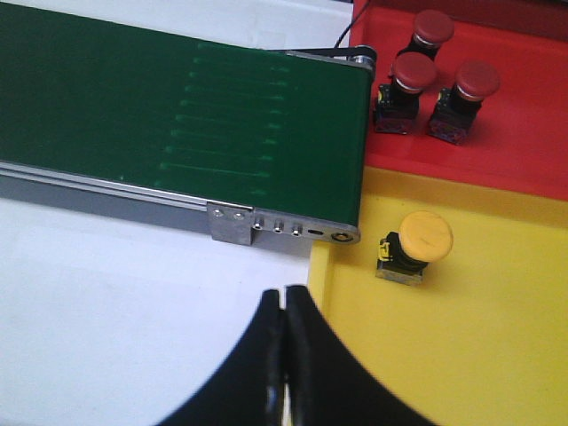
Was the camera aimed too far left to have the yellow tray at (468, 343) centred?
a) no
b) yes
b
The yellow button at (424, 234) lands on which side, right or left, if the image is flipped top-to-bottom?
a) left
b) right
b
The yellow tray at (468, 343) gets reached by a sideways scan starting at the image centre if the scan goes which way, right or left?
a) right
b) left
a
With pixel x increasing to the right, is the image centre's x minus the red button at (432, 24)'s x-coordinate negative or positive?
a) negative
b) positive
a
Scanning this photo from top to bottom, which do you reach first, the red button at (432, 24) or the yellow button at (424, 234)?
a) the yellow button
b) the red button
b
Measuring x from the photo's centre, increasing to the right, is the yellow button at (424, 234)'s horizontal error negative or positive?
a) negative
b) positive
b
